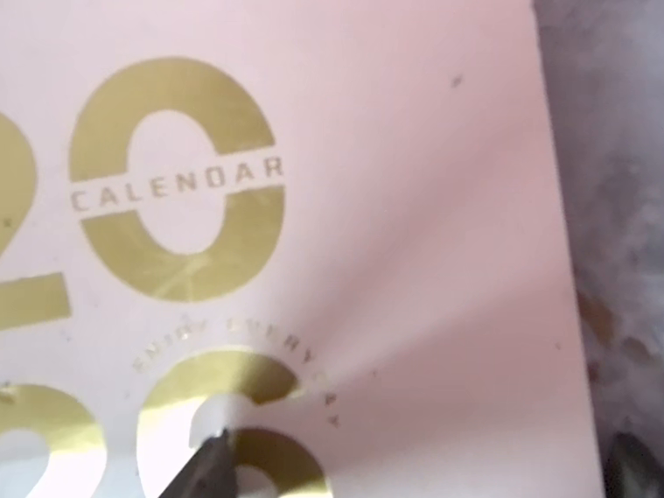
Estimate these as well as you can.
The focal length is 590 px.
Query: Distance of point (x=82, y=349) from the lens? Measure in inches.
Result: about 4.2in
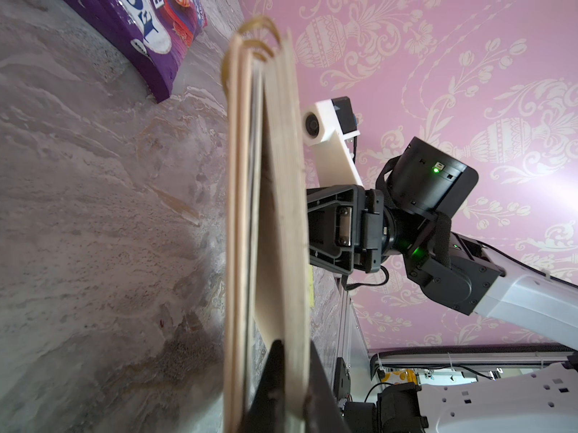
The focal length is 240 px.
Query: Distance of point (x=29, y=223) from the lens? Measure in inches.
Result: about 4.9in
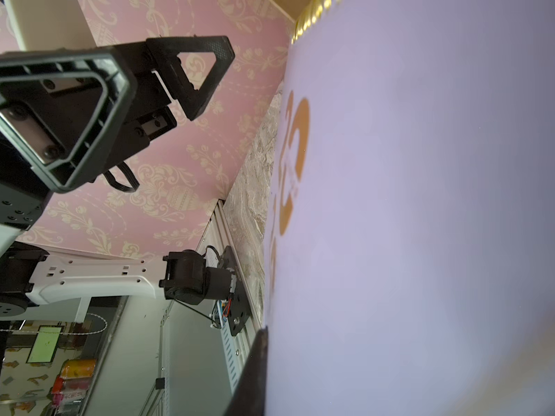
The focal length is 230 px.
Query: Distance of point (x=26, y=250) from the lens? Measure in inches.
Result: about 15.2in
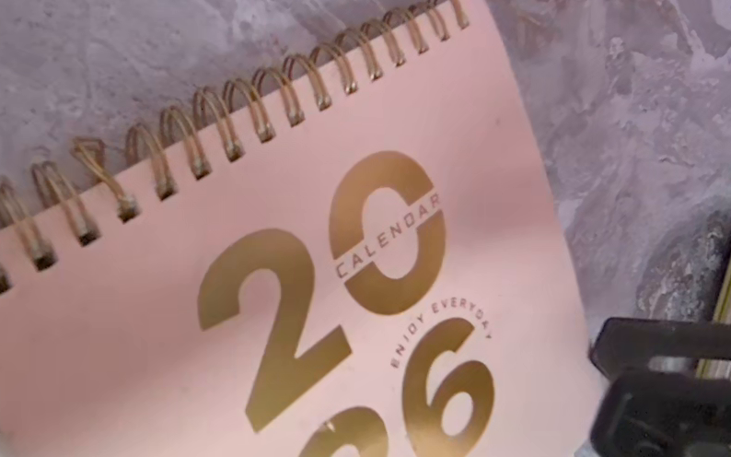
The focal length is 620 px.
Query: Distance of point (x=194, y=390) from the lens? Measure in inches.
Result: about 4.8in
